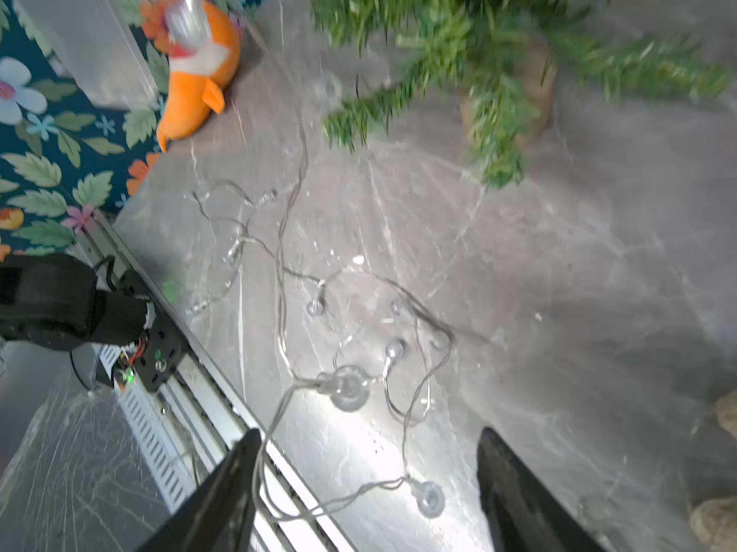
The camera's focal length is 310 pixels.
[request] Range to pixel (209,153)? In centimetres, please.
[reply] ~50.1 centimetres
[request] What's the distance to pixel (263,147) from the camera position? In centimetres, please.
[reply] ~45.0 centimetres
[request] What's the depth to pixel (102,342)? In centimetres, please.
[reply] ~37.4 centimetres
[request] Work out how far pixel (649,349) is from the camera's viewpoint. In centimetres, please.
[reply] ~22.6 centimetres
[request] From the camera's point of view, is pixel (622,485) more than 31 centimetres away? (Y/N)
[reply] N
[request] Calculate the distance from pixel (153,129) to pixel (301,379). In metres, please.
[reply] ~0.591 metres
